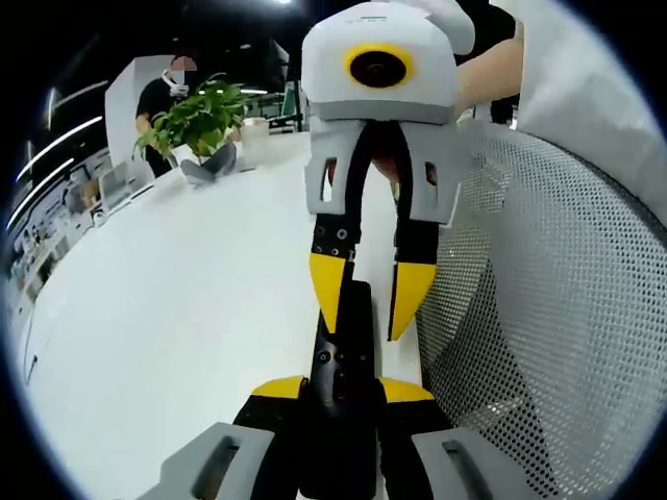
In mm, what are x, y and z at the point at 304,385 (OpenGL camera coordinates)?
(-20, -58, -97)

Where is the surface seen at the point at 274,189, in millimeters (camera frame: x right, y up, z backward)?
(-133, 151, -378)

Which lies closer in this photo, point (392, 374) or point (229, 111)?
point (392, 374)

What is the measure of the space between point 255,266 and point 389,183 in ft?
0.985

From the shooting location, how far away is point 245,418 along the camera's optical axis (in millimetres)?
64

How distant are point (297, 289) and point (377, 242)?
0.105 metres

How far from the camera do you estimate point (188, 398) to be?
10.4 centimetres

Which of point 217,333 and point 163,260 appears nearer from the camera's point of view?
point 217,333

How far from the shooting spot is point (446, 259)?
186 millimetres

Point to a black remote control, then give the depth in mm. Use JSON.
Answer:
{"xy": [341, 358], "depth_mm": 112}

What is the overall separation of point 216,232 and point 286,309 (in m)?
0.184

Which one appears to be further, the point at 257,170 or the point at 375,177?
the point at 257,170

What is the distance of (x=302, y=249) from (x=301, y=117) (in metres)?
1.752

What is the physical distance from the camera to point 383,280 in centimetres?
19.5

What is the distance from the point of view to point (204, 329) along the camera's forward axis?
15.0cm

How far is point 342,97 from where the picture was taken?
0.263ft

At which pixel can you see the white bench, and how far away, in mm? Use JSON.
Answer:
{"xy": [167, 313], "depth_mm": 160}

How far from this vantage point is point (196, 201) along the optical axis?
1.226 ft

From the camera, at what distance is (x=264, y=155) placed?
520 mm
